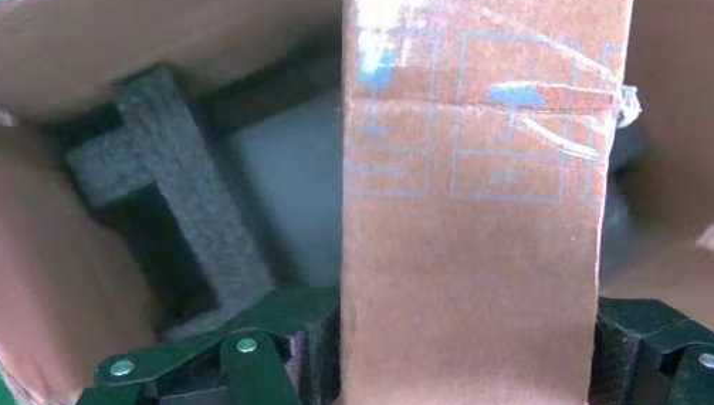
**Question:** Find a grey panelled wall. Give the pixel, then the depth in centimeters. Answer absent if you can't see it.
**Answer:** absent

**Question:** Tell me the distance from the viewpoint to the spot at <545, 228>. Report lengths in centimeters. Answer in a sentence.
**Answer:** It's roughly 11.9 cm from the lens.

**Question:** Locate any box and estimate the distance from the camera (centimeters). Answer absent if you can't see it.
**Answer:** <479, 182>, 11.9 cm

